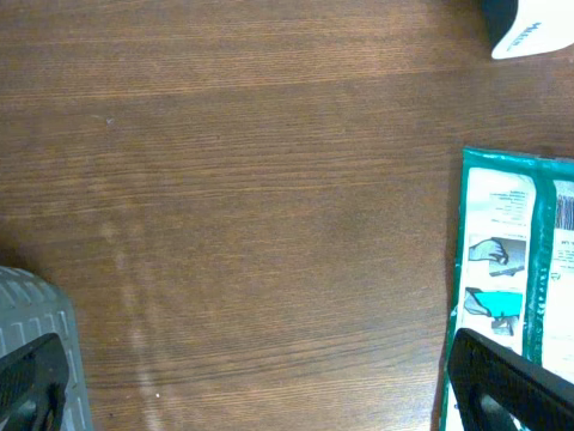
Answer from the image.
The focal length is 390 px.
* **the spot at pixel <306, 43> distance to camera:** 15.2 in.
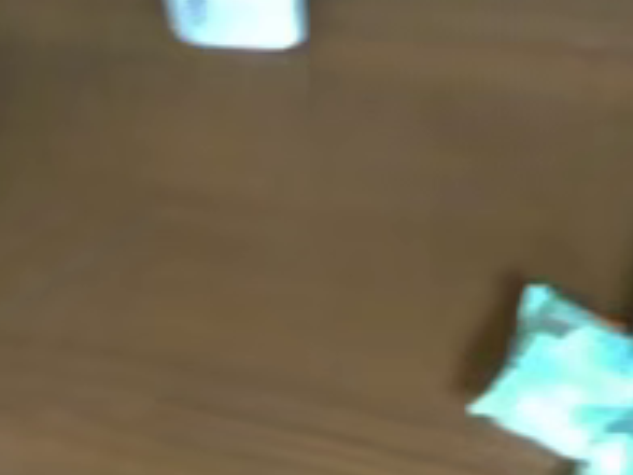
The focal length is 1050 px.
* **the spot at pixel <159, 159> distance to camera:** 28.1 in.
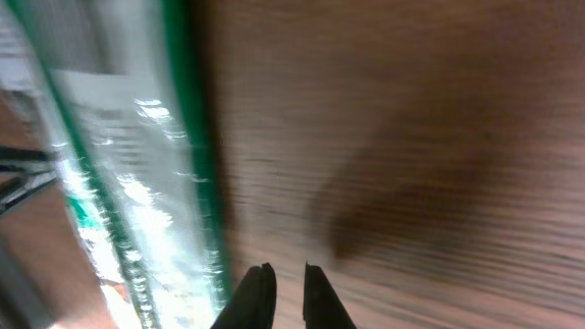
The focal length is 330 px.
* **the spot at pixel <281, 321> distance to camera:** 5.1 in.
